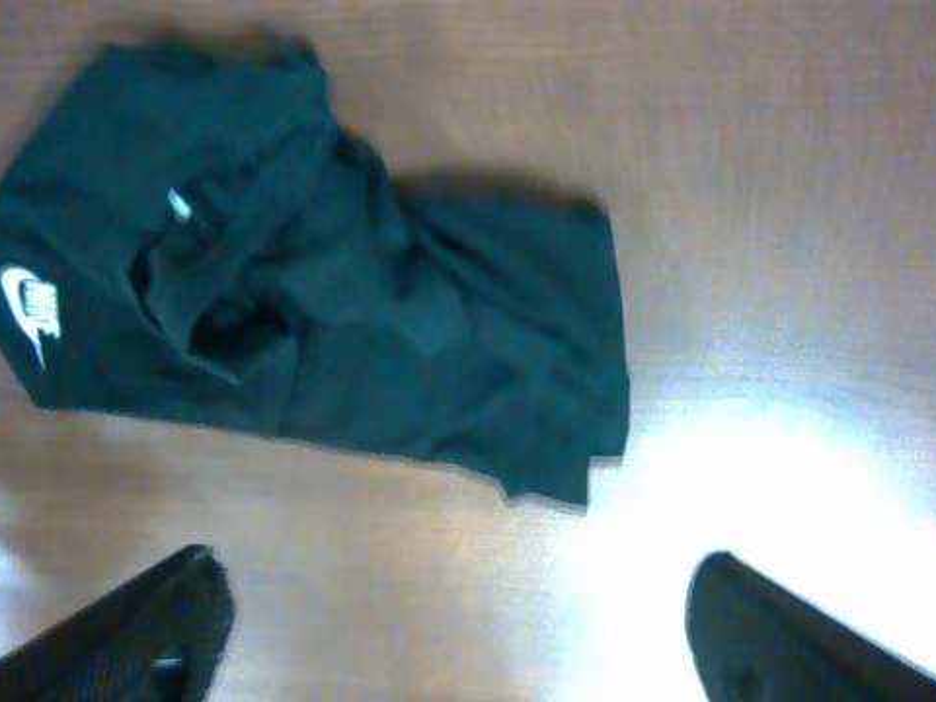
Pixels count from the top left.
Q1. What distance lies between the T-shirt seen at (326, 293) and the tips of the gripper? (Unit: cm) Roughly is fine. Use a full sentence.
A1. The gap between the jaw tips and the T-shirt seen at (326, 293) is about 23 cm.

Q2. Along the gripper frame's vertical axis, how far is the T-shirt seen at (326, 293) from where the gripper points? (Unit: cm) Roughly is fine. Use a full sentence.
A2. The up/down move of the end effector in its own frame that lines it up with the T-shirt seen at (326, 293) is 3 cm down.

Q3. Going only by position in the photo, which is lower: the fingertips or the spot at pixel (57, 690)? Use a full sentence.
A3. The spot at pixel (57, 690) is lower in the photo.

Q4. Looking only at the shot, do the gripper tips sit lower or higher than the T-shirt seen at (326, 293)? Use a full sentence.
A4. In the shot, the gripper tips appear lower than the T-shirt seen at (326, 293).

